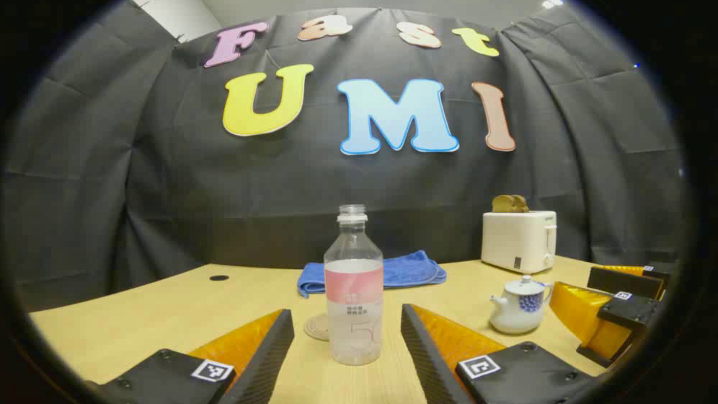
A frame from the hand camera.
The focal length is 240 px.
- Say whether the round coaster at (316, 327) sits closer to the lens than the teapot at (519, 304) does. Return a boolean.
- False
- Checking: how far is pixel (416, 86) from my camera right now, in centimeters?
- That's 70.8 centimeters.
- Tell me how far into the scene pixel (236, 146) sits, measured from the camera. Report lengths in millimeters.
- 660 millimeters.
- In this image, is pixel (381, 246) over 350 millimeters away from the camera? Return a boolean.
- True
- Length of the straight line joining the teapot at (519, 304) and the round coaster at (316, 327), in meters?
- About 0.296 meters, straight-line.
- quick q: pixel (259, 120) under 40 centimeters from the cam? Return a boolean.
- False
